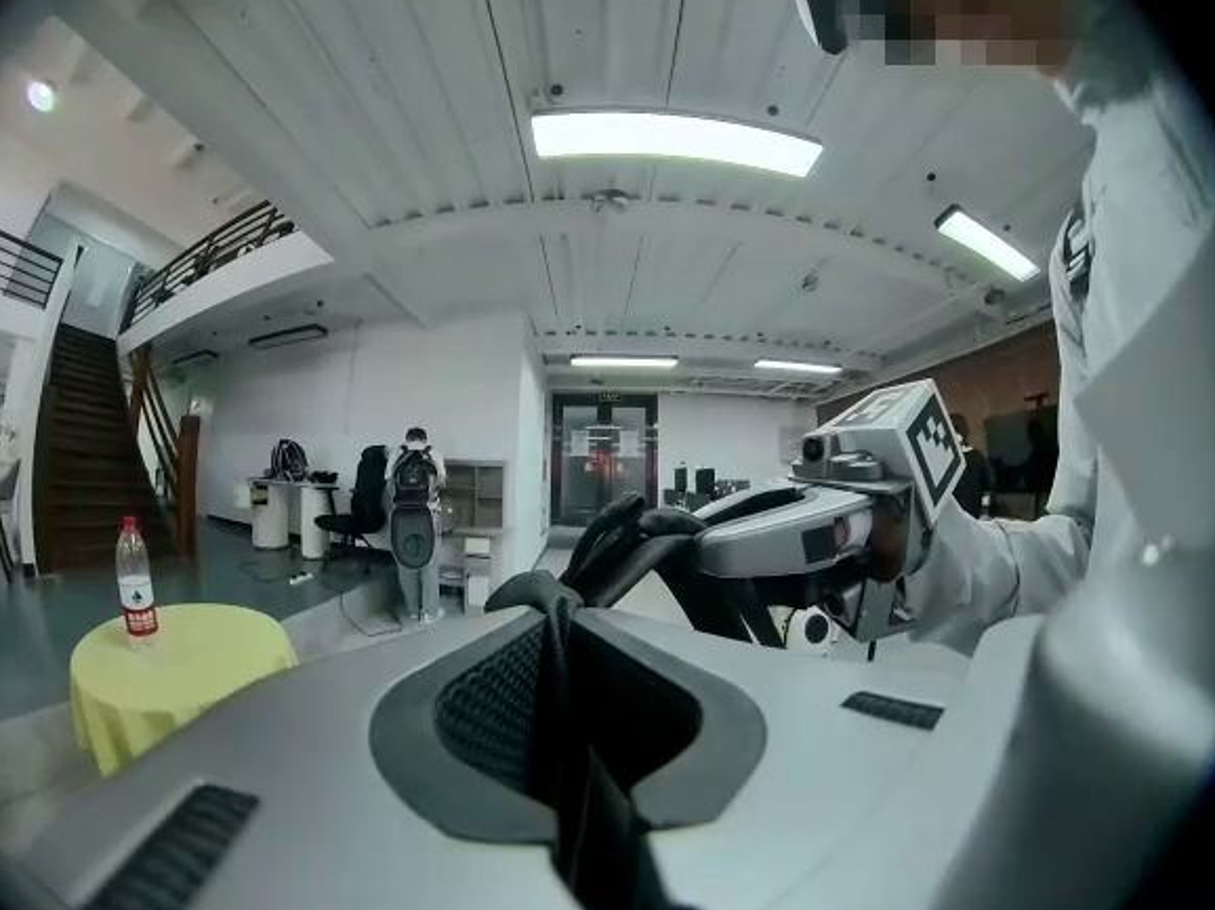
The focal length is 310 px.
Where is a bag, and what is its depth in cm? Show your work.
Location: (413, 478)
Endpoints: (415, 450), (415, 505)
Size in the image = 505 - 450 = 55 px
Actual size ≈ 40.0 cm
Depth = focal length · actual size / size in the image = 310 · 40.0 / 55 = 225.5 cm
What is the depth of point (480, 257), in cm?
222.8
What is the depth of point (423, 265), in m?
2.267
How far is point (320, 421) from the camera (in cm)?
300.7
